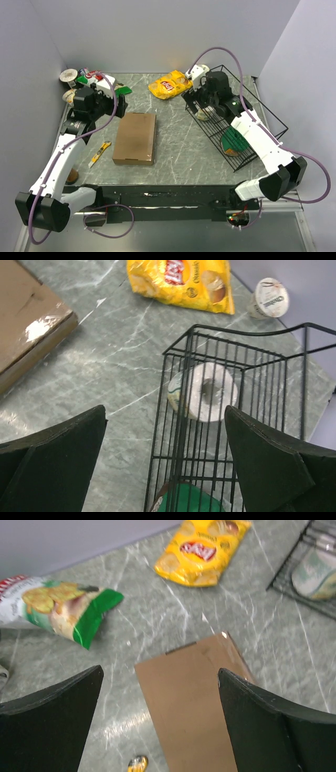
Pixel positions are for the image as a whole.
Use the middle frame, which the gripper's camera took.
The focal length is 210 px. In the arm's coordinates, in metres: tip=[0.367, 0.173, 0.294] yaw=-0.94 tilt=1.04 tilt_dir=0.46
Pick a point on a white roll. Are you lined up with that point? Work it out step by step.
White roll: at (208, 391)
Going straight down, the gripper lands at: (131, 413)
Error right in the picture ≈ 0.116 m
Error up in the picture ≈ 0.035 m
Picture right, in the arm's axes = (cos(yaw), sin(yaw)) = (cos(-0.94), sin(-0.94)) = (0.590, -0.808)
Picture up, in the arm's axes = (-sin(yaw), cos(yaw)) = (0.808, 0.590)
Move = error right · picture right + error up · picture up = 0.116 · (0.590, -0.808) + 0.035 · (0.808, 0.590) = (0.097, -0.073) m
Goal = tip + move = (0.367, 0.173) + (0.097, -0.073) = (0.464, 0.100) m
Length of the move = √(0.097² + (-0.073)²) = 0.121 m
Lined up (within 0.02 m)? 0.121 ≥ 0.02, so no
